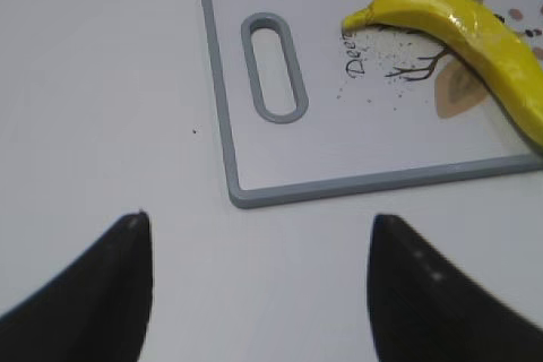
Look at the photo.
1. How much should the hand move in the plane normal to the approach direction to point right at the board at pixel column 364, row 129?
right by 77 mm, then down by 79 mm
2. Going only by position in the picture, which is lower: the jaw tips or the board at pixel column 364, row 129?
the jaw tips
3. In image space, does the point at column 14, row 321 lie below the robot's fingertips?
yes
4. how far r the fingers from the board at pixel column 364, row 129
285 mm
